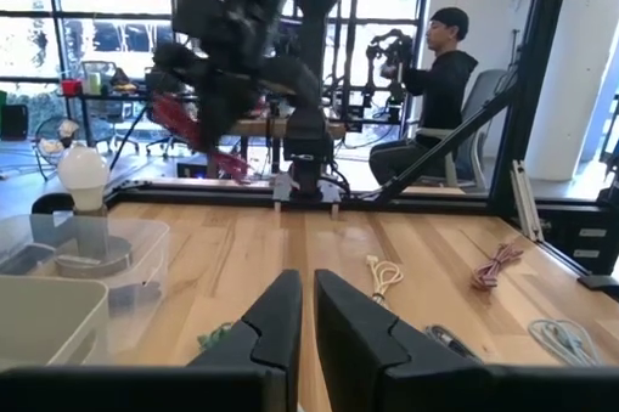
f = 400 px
(1) Does the width of the light bulb exceed 10 cm?
Options: Yes | No
Solution: No
(2) How far does the light bulb lie from the point of view of this shot?
Options: 84.7 cm | 14.1 cm | 25.7 cm | 46.6 cm
Solution: 46.6 cm
(3) Length of the light bulb?
Options: 7.6 cm | 13.3 cm | 4.3 cm
Solution: 7.6 cm
